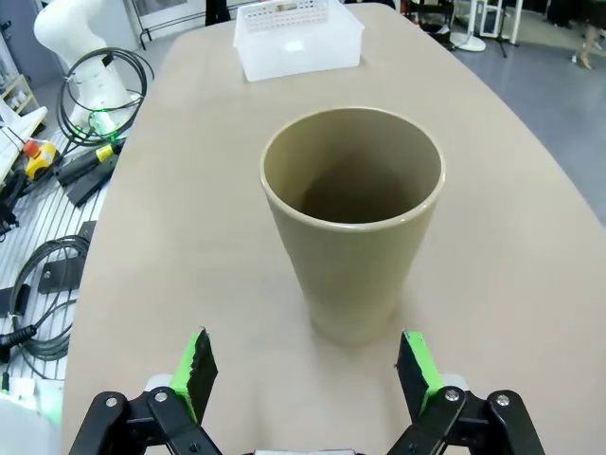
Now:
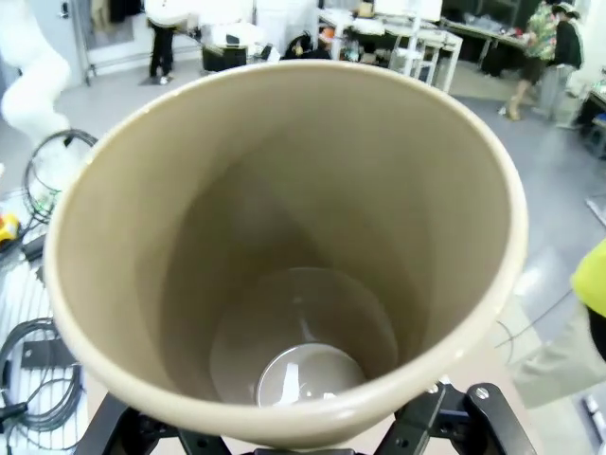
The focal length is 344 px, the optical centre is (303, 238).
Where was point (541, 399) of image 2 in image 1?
out of view
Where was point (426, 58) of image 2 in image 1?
[490, 2]
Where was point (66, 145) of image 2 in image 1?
[105, 65]
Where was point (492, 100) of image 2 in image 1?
[563, 48]
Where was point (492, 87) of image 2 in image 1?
[561, 36]
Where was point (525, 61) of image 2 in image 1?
[592, 9]
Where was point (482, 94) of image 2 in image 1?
[552, 42]
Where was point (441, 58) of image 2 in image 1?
[506, 2]
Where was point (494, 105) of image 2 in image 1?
[566, 54]
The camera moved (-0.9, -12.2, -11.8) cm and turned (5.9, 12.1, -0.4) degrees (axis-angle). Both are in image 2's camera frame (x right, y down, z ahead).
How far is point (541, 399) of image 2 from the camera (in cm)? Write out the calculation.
Same point in image 1: out of view, so can't triangulate
Depth ≈ 71.7 cm
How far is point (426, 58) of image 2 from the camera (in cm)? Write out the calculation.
Same point in image 1: (490, 2)
Lens distortion: too large to triangulate
Depth ≈ 278.5 cm
